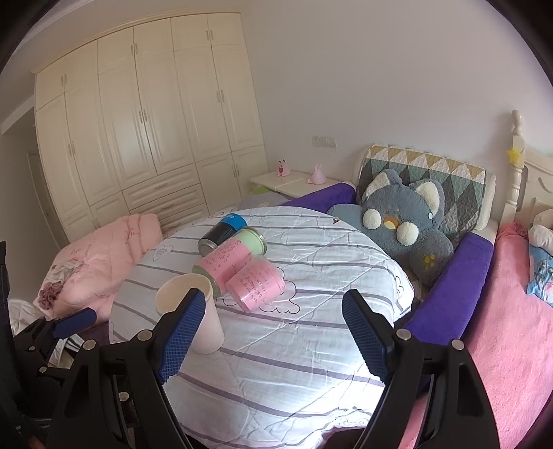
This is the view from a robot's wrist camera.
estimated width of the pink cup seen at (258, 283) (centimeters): 7.1
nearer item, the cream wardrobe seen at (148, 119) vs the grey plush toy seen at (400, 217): grey plush toy
